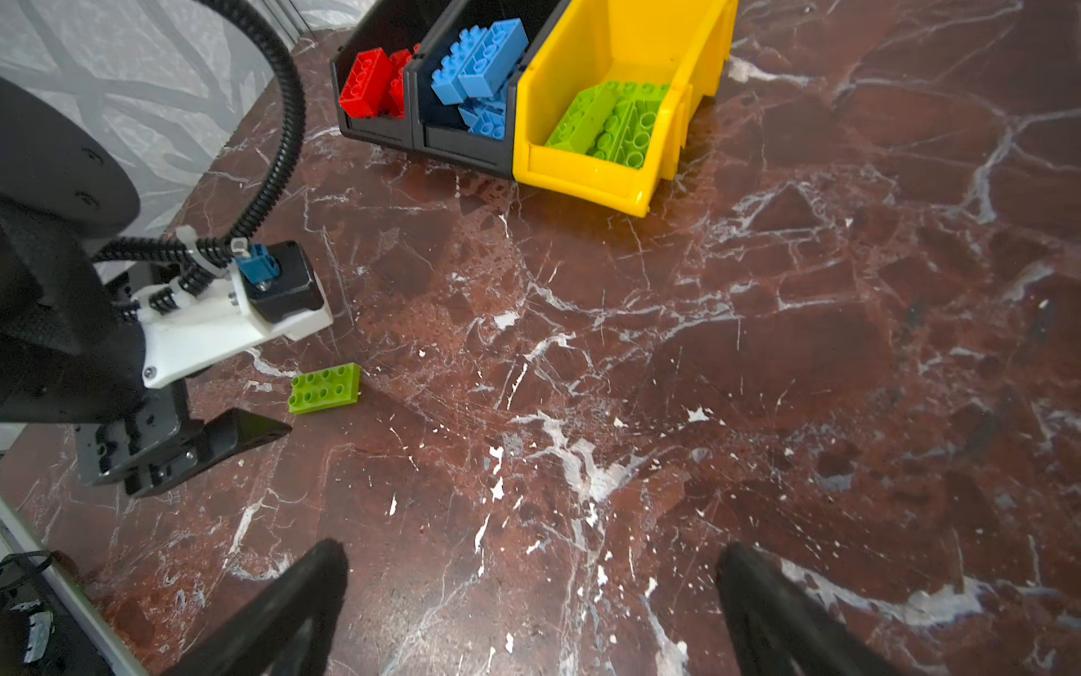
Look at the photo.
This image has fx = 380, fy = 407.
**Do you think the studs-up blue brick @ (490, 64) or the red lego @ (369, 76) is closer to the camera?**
studs-up blue brick

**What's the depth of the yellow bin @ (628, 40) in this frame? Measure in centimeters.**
33.3

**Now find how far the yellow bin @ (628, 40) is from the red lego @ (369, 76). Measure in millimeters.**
254

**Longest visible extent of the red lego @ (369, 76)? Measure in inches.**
2.9

